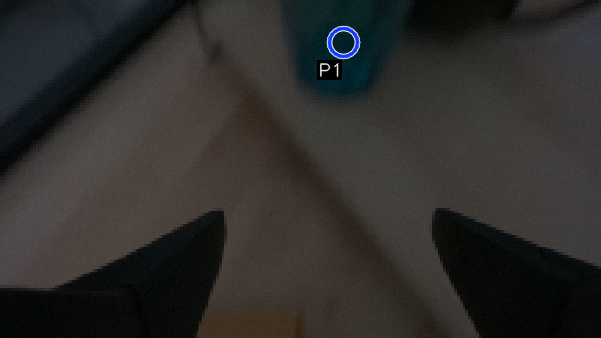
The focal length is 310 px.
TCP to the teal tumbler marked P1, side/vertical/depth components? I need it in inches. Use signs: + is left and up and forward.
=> (-0.4, +2.5, +3.0)
